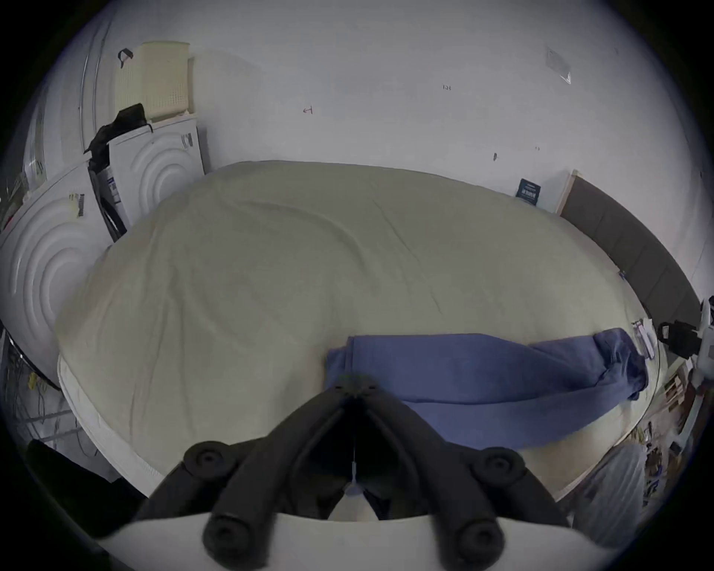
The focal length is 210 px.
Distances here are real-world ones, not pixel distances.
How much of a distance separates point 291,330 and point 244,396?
92mm

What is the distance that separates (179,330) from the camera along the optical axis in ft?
0.700

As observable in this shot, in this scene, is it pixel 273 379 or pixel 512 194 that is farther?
pixel 512 194

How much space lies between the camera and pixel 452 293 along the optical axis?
289mm

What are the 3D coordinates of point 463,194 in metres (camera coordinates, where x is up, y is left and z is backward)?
(0.348, -0.403, -0.689)

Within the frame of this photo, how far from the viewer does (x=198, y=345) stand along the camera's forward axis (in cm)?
20.4

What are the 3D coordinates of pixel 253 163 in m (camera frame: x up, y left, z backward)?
(0.618, 0.519, -0.858)

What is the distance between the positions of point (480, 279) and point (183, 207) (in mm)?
783

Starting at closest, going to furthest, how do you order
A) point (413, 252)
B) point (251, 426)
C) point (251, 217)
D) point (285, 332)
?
point (251, 426) → point (285, 332) → point (413, 252) → point (251, 217)

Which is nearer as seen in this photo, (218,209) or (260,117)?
(218,209)

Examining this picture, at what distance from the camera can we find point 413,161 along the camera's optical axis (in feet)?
2.971

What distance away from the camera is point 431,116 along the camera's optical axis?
2.424ft

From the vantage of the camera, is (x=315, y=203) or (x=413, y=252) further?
(x=315, y=203)

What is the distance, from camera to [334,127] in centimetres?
81.7

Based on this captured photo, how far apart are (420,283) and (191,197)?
0.747 metres

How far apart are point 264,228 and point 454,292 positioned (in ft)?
1.181

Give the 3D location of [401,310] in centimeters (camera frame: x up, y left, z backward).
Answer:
(-3.0, -5.6, -26.2)

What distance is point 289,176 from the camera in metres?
0.662

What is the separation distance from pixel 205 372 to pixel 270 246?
0.226 metres

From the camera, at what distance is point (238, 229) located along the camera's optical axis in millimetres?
374

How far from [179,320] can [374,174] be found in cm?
78.5

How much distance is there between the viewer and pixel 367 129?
2.676ft

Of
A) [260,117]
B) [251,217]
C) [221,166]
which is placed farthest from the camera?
[221,166]
